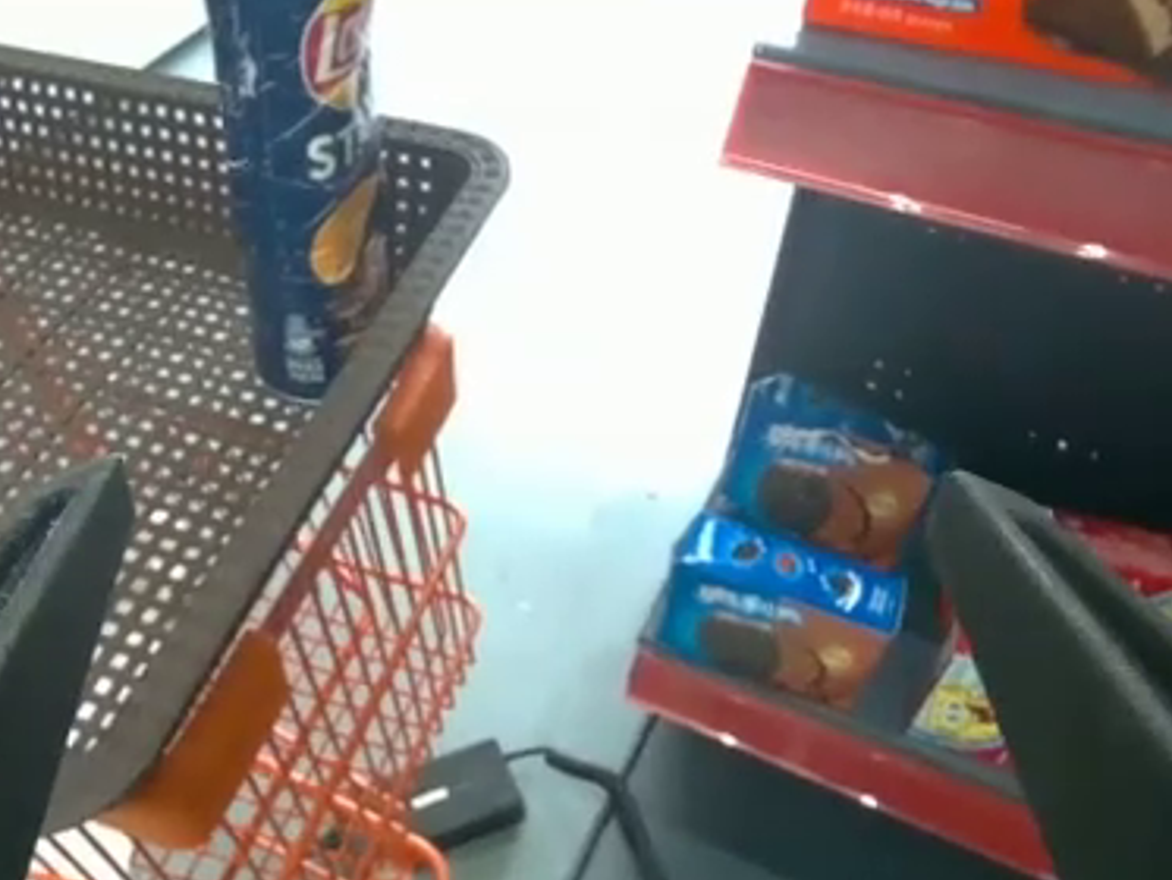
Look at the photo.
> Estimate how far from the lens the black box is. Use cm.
113.8
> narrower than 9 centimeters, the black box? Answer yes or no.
no
